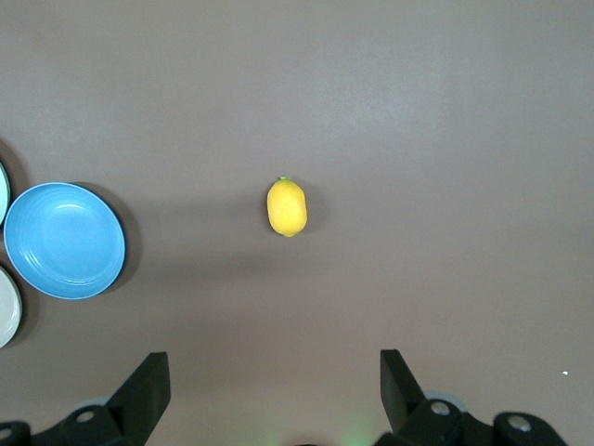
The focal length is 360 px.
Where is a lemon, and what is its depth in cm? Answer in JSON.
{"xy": [288, 211], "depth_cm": 53.8}
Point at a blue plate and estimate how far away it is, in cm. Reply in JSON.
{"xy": [65, 242], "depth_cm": 59.7}
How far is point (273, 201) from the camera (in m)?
0.543
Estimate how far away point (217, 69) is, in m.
0.545
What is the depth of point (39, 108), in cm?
56.3
